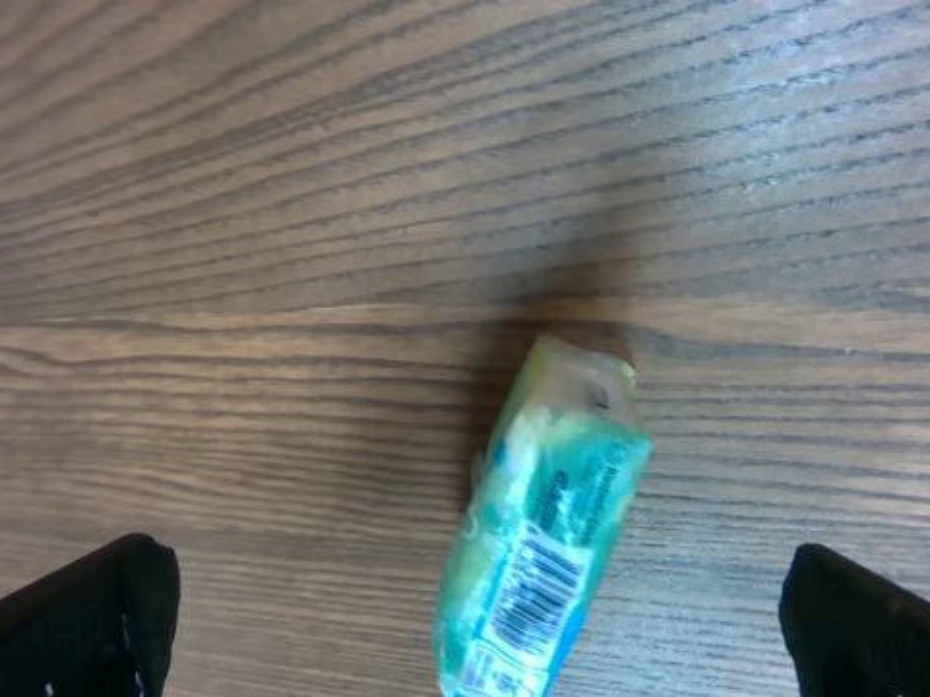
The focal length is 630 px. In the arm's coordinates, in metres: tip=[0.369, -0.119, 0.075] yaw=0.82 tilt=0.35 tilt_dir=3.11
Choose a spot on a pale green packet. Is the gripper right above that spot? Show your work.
Pale green packet: pixel (568, 454)
Going straight down, the gripper lands at: (505, 488)
Offset right in the picture ≈ 0.012 m
Offset up in the picture ≈ 0.009 m
Picture right, in the arm's axes = (cos(yaw), sin(yaw)) = (cos(0.82), sin(0.82)) = (0.682, 0.731)
Picture up, in the arm's axes = (-sin(yaw), cos(yaw)) = (-0.731, 0.682)
Move = offset right × picture right + offset up × picture up = 0.012 × (0.682, 0.731) + 0.009 × (-0.731, 0.682) = (0.002, 0.015) m
Target = tip + move = (0.369, -0.119) + (0.002, 0.015) = (0.371, -0.104) m
Distance to move = √(0.002² + 0.015²) = 0.015 m
Lined up (within 0.02 m)? 0.015 < 0.02, so yes
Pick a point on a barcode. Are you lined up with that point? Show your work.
Barcode: pixel (537, 597)
Going straight down, the gripper lands at: (505, 488)
Offset right in the picture ≈ 0.007 m
Offset up in the picture ≈ -0.025 m
Picture right, in the arm's axes = (cos(yaw), sin(yaw)) = (cos(0.82), sin(0.82)) = (0.682, 0.731)
Picture up, in the arm's axes = (-sin(yaw), cos(yaw)) = (-0.731, 0.682)
Move = offset right × picture right + offset up × picture up = 0.007 × (0.682, 0.731) + (-0.025) × (-0.731, 0.682) = (0.023, -0.012) m
Target = tip + move = (0.369, -0.119) + (0.023, -0.012) = (0.392, -0.131) m
Distance to move = √(0.023² + (-0.012)²) = 0.026 m
Lined up (within 0.02 m)? 0.026 ≥ 0.02, so no
